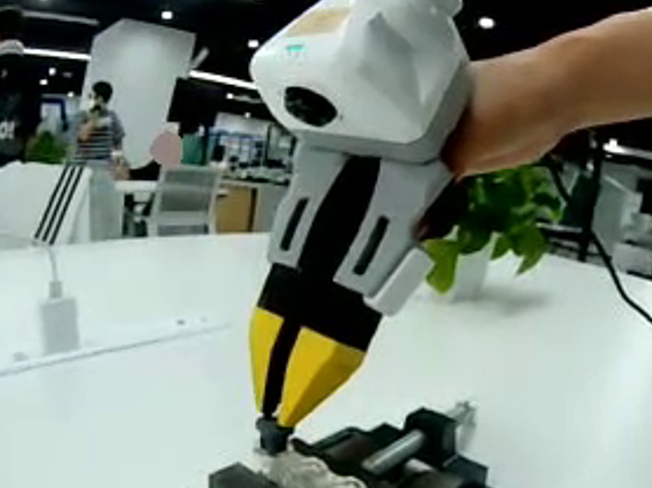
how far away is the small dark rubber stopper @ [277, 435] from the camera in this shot ~8.3 inches
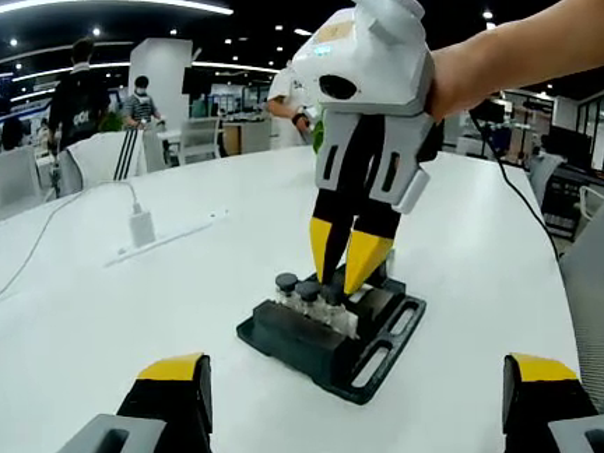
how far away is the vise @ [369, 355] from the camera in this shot ~9.0 inches
